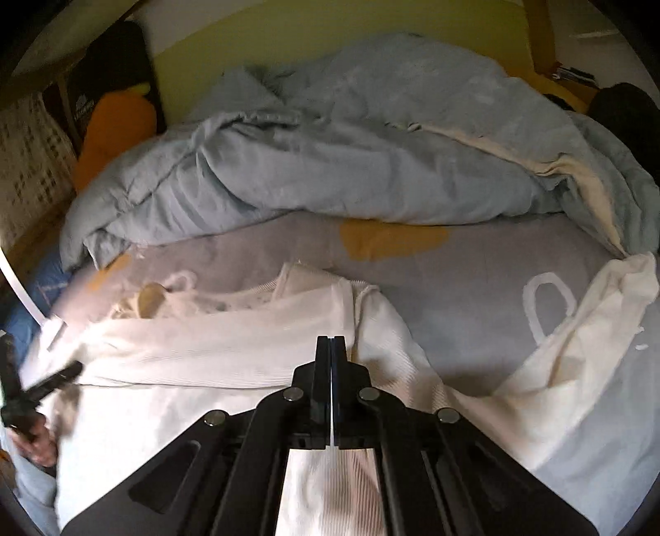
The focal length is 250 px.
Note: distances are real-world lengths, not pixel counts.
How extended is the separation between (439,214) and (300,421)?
0.277 metres

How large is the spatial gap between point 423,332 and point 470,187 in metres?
0.188

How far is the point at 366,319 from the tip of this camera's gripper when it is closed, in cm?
7.1

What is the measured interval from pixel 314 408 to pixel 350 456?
8.9 centimetres

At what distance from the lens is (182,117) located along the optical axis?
69.6 centimetres

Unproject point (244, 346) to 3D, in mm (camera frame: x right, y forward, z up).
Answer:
(-74, 205, -59)

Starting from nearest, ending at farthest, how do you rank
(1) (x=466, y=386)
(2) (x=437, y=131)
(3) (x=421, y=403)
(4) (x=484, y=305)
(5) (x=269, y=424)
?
1. (5) (x=269, y=424)
2. (3) (x=421, y=403)
3. (1) (x=466, y=386)
4. (4) (x=484, y=305)
5. (2) (x=437, y=131)

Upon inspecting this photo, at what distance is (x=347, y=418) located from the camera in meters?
0.071

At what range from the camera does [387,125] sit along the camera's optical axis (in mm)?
377

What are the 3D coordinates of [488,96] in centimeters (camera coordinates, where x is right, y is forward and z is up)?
(27.5, 29.0, 31.6)

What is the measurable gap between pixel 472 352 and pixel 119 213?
745mm

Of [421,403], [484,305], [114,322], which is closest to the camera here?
[421,403]

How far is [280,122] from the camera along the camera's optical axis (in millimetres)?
414

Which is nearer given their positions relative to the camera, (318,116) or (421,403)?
(421,403)

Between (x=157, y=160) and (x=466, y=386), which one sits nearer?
(x=466, y=386)

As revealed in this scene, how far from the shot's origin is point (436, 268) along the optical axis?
0.246 metres

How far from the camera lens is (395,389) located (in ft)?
0.484

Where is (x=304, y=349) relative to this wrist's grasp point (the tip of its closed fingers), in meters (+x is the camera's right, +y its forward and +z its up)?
(-0.021, 0.060, -0.018)

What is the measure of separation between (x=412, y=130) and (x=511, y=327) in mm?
328

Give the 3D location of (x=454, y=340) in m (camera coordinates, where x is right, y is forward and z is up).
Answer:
(0.102, 0.186, -0.051)

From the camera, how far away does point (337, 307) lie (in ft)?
0.665

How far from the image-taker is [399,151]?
0.890ft

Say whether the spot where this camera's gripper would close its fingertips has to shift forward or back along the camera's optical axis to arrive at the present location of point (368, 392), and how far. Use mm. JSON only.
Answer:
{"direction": "back", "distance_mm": 51}

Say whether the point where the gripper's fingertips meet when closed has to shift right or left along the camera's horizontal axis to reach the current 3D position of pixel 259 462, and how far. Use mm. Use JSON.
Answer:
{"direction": "left", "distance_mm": 18}

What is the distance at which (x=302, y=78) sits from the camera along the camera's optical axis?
538mm

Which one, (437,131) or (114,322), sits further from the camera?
(437,131)
